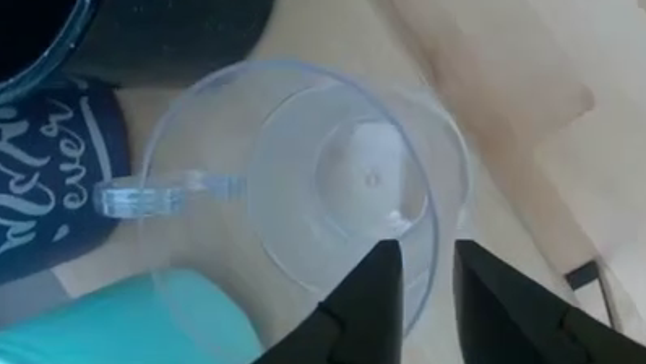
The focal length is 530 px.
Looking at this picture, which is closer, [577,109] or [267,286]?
[267,286]

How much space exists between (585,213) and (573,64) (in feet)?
0.288

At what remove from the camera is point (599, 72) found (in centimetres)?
28.2

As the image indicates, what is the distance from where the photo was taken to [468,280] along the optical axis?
88 millimetres

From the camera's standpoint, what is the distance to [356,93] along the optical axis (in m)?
0.187

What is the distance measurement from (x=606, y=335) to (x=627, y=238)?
0.875ft

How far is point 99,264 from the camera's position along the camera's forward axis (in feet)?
0.816

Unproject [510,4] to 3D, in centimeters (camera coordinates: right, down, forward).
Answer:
(11.0, -10.5, 29.7)

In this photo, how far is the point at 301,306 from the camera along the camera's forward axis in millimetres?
212

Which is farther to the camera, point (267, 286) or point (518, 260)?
point (518, 260)

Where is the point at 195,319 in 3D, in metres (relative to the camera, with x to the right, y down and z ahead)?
(-0.046, 0.050, 0.199)

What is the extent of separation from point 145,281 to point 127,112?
0.073 meters

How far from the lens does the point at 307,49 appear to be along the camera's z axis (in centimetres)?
19.6

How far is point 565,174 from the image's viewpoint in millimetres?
297

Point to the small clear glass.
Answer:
(328,187)

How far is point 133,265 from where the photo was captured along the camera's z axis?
0.242 meters

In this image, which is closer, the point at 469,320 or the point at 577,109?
the point at 469,320
